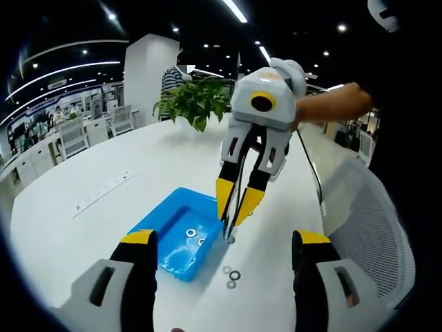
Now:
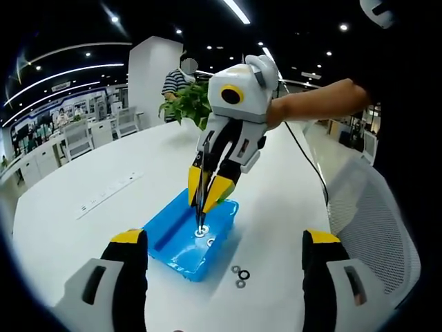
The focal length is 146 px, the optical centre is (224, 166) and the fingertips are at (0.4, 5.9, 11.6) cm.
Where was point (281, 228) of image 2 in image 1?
[272, 229]
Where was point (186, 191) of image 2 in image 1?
[179, 190]
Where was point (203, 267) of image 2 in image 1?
[193, 267]
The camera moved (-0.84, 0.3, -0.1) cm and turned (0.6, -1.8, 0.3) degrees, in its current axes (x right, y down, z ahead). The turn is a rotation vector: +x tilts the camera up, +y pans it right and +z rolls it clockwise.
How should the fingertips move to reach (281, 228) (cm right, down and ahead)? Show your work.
Same point in image 1: (272, 229)
Lens distortion: too large to triangulate
Depth ≈ 27.7 cm
Right of the camera ≈ 12.3 cm
Down from the camera ≈ 13.2 cm
Offset = (right, down, depth) − fingertips = (12.3, 13.2, 27.7) − (0.4, 5.9, 11.6) = (11.9, 7.3, 16.1) cm
Between the fingers? no
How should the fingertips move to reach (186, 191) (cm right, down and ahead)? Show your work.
Same point in image 1: (179, 190)
Lens distortion: small
With the camera's turn undone = (179, 190) rotated by (-0.6, 1.8, -0.3) degrees = (184, 192)
Parallax in x = 184 − 186 = -2 px, too small to triangulate
Depth ≈ 30.4 cm
Right of the camera ≈ -8.2 cm
Down from the camera ≈ 5.4 cm
Offset = (right, down, depth) − fingertips = (-8.2, 5.4, 30.4) − (0.4, 5.9, 11.6) = (-8.6, -0.5, 18.8) cm
Between the fingers? no
